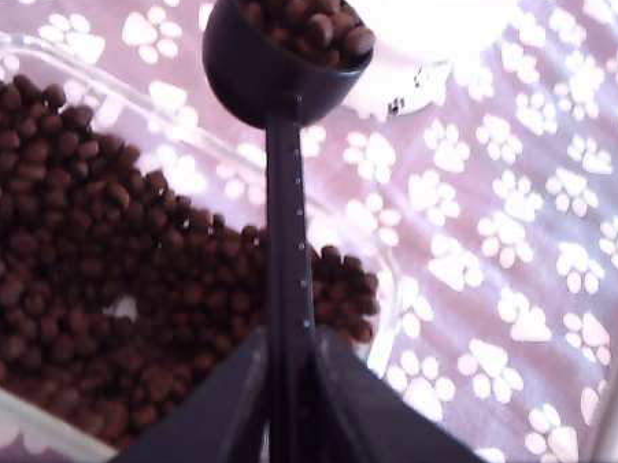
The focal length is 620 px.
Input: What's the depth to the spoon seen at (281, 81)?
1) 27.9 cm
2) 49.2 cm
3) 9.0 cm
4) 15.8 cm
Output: 4
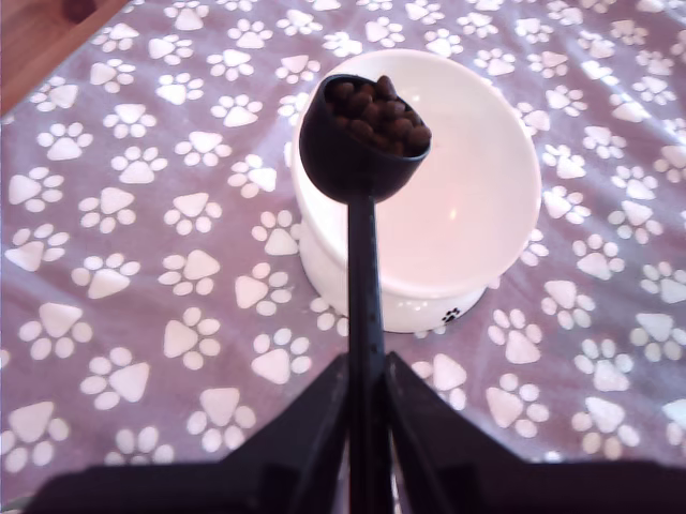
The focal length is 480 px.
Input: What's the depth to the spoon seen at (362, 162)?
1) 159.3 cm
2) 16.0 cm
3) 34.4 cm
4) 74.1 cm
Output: 2
